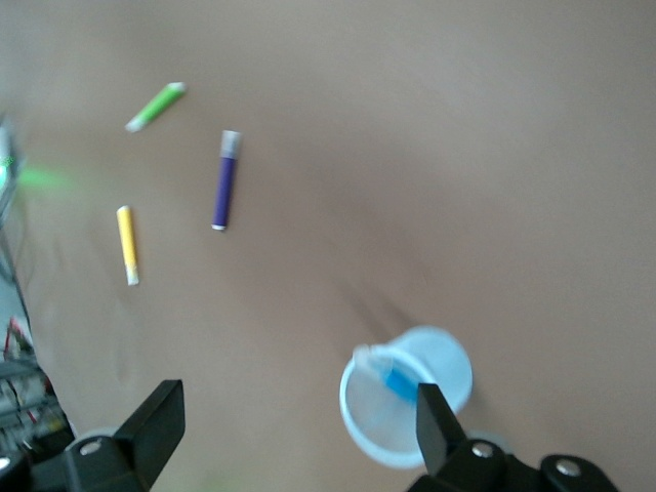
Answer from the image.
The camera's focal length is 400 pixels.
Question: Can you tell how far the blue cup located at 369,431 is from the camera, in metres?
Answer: 0.335 metres

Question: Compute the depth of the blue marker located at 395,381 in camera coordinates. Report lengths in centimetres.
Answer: 32.6 centimetres

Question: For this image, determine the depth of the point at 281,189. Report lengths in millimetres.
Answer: 485 millimetres

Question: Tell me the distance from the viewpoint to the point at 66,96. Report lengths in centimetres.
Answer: 79.1 centimetres

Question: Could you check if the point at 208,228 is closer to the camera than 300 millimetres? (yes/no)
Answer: no

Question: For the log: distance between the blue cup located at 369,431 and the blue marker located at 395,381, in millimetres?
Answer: 50 millimetres

